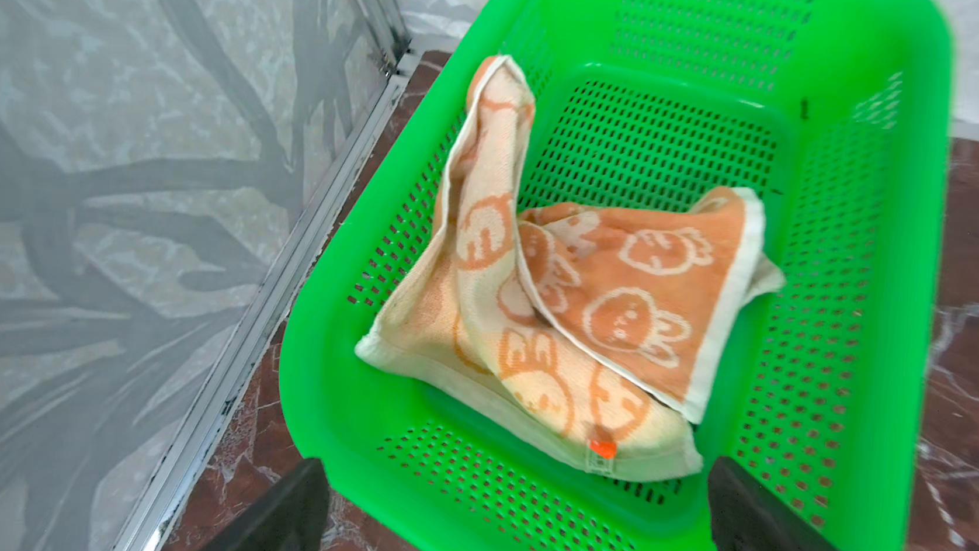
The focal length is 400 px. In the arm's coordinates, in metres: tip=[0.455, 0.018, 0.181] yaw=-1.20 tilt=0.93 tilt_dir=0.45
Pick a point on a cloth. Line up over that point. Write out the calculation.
Cloth: at (563, 314)
Going straight down, the gripper lands at: (541, 473)
Error right in the image ≈ 0.018 m
Error up in the image ≈ 0.086 m
Image right, in the arm's axes = (cos(yaw), sin(yaw)) = (cos(-1.20), sin(-1.20)) = (0.362, -0.932)
Image up, in the arm's axes = (-sin(yaw), cos(yaw)) = (0.932, 0.362)
Move = error right × image right + error up × image up = 0.018 × (0.362, -0.932) + 0.086 × (0.932, 0.362) = (0.087, 0.014) m
New position = tip + move = (0.455, 0.018) + (0.087, 0.014) = (0.542, 0.032) m
Length of the move = √(0.087² + 0.014²) = 0.088 m
Lined up to begin with (within 0.02 m)? 0.088 ≥ 0.02, so no
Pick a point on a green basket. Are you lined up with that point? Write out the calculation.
Green basket: at (719, 58)
Going straight down, the gripper lands at: (541, 473)
Error right in the image ≈ 0.152 m
Error up in the image ≈ 0.271 m
Image right, in the arm's axes = (cos(yaw), sin(yaw)) = (cos(-1.20), sin(-1.20)) = (0.362, -0.932)
Image up, in the arm's axes = (-sin(yaw), cos(yaw)) = (0.932, 0.362)
Move = error right × image right + error up × image up = 0.152 × (0.362, -0.932) + 0.271 × (0.932, 0.362) = (0.308, -0.044) m
New position = tip + move = (0.455, 0.018) + (0.308, -0.044) = (0.763, -0.026) m
Length of the move = √(0.308² + (-0.044)²) = 0.311 m
Lined up (within 0.02 m)? 0.311 ≥ 0.02, so no
